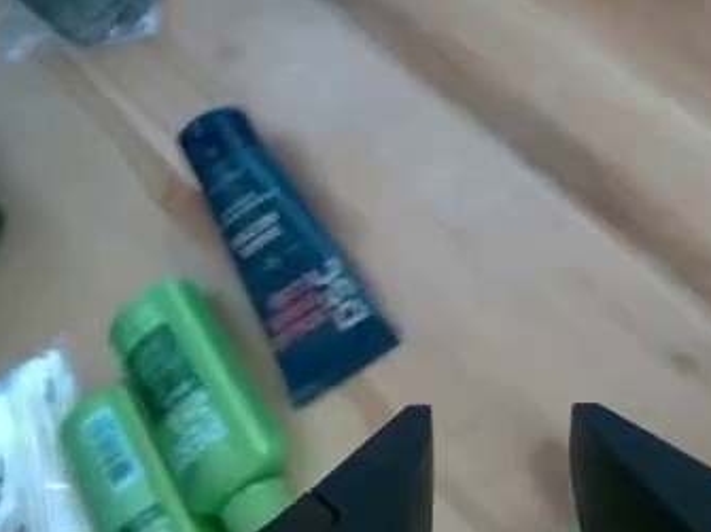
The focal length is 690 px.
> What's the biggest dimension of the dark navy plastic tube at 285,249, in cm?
Probably 10.4cm.
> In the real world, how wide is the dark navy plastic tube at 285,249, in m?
0.033m wide.
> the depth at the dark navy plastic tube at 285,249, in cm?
Depth: 23.1cm.
